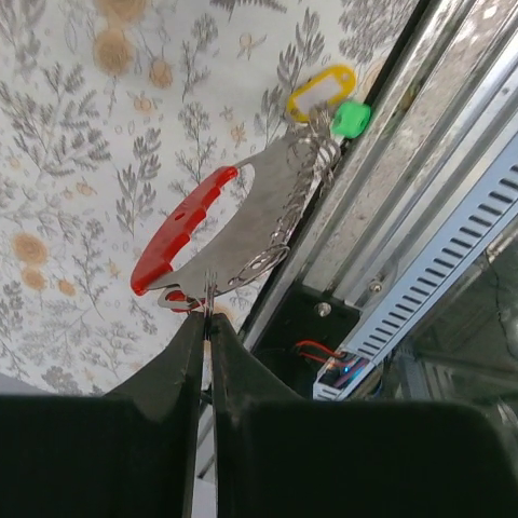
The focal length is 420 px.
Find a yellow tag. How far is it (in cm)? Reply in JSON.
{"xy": [319, 93], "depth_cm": 28.6}
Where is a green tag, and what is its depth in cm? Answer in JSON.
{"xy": [352, 118], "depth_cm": 27.9}
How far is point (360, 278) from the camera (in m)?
0.368
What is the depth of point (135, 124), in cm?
32.9
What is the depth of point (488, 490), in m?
0.030
